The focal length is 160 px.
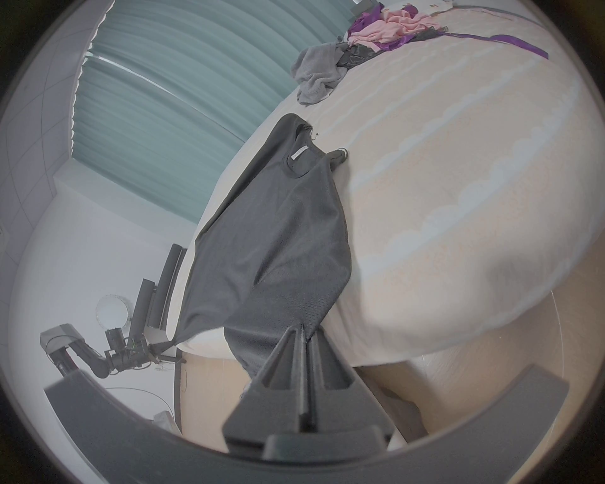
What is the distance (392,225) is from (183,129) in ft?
6.93

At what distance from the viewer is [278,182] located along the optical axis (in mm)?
256

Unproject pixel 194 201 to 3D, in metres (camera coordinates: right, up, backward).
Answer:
(-1.598, 0.601, -2.111)

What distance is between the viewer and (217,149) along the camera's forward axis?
1531mm

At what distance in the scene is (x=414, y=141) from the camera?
111 mm

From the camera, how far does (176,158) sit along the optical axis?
59.51 inches

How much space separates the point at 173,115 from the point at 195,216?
158.2 centimetres

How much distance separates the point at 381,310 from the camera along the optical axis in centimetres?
9.0

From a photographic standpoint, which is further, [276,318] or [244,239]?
[244,239]

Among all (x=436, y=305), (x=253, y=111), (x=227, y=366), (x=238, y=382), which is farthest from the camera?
(x=253, y=111)

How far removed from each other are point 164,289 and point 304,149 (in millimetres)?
2431

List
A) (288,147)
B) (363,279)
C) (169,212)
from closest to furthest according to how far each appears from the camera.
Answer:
(363,279), (288,147), (169,212)

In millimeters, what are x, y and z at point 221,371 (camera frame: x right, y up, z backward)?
(-588, -943, -922)

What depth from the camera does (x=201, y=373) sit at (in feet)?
3.68

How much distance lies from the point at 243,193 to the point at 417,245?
1.279 feet

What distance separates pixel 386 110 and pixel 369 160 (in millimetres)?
89

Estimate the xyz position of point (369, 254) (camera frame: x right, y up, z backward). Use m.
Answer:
(0.046, -0.008, -0.108)

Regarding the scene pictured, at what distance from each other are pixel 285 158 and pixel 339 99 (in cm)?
17.2

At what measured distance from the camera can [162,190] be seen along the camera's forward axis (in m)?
1.80

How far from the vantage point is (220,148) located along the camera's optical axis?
152.7 cm

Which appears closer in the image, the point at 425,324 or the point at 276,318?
the point at 425,324

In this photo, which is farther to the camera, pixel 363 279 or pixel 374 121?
pixel 374 121

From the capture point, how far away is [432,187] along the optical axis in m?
0.09
